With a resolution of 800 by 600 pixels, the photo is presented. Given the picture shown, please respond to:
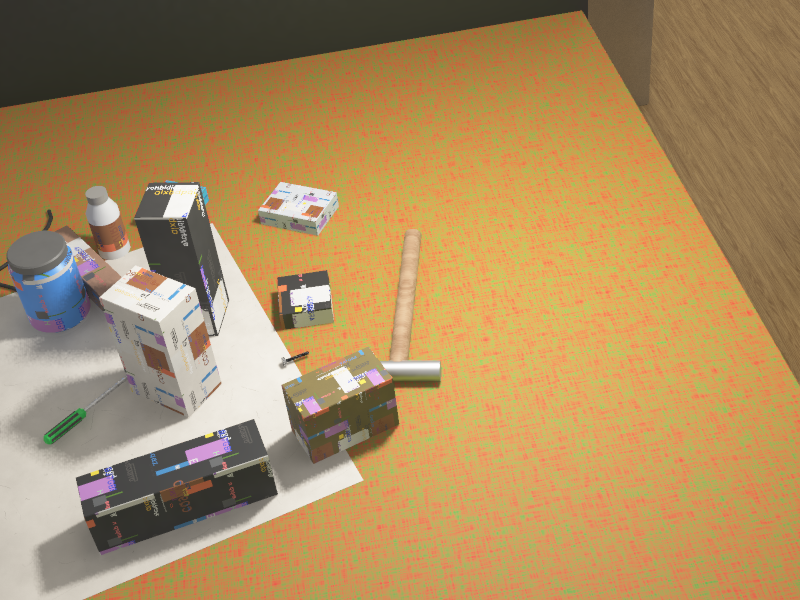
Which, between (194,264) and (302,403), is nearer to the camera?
(302,403)

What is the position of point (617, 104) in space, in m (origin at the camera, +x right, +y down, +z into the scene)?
(0.354, -0.318, 1.956)

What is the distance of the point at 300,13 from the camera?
2.104m

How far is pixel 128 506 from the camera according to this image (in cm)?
134.3

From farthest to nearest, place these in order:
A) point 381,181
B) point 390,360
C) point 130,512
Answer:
point 381,181, point 390,360, point 130,512

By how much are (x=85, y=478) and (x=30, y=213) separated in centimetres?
65.4

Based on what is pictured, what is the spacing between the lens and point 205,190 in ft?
6.063

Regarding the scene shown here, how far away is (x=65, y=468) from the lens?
1481 mm

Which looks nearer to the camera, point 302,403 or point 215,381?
point 302,403

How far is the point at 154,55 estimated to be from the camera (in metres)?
2.111

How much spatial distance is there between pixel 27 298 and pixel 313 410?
0.479m

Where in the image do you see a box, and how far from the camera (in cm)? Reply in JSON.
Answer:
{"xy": [183, 244], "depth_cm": 152.6}

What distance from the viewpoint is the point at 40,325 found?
1657 millimetres

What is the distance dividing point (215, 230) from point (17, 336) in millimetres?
328

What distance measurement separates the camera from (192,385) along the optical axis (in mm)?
1510

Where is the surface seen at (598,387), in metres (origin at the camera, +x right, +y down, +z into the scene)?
(0.248, 0.109, 1.499)

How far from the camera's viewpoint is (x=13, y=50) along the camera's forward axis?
6.765 ft

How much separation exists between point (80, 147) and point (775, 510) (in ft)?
4.153
